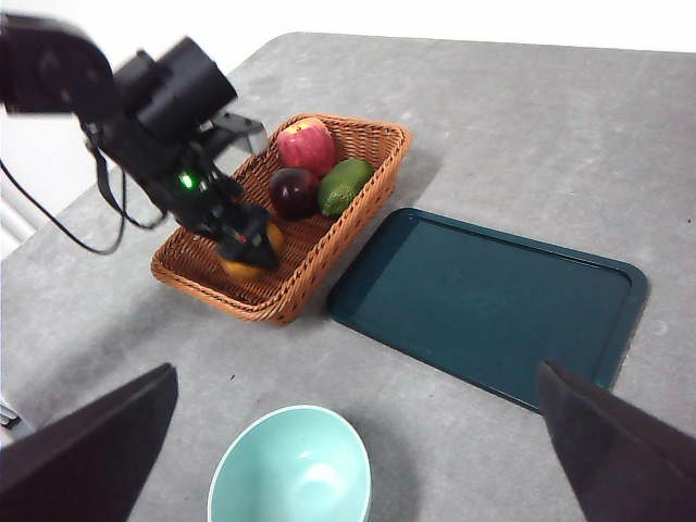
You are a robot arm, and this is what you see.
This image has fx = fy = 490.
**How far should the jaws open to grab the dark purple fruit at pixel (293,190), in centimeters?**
The dark purple fruit at pixel (293,190): about 5.2 cm.

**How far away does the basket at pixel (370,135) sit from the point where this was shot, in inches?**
About 23.2 in from the camera.

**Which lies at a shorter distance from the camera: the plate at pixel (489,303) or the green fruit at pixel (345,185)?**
Pretty sure it's the plate.

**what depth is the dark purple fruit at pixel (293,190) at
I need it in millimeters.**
546 mm, roughly.

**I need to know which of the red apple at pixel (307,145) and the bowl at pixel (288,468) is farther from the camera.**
Looks like the red apple.

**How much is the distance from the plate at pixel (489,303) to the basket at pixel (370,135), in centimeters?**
Somewhere around 25.7 cm.

